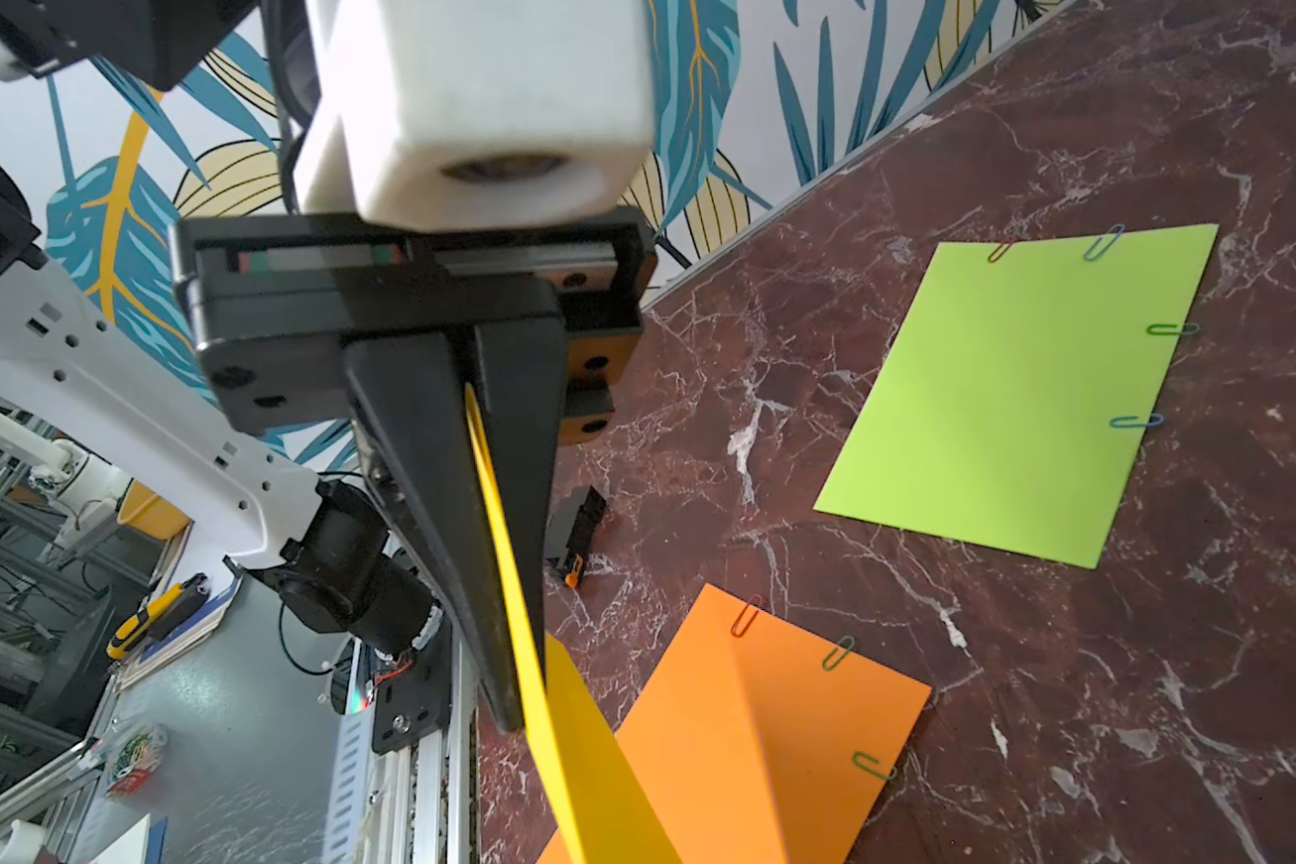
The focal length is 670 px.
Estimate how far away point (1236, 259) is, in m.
0.354
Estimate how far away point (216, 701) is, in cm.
68.6
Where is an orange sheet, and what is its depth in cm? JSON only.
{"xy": [748, 726], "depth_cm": 36.4}
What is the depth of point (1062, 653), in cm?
30.2
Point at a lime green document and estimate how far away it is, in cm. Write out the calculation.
Location: (986, 453)
Edges: (902, 325), (1149, 415)
Size in pixels = sqrt((1149 - 902)^2 + (415 - 325)^2) = 263 px
True size ≈ 15.3 cm
Depth = focal length * true size / size in pixels = 670 * 15.3 / 263 = 39.0 cm
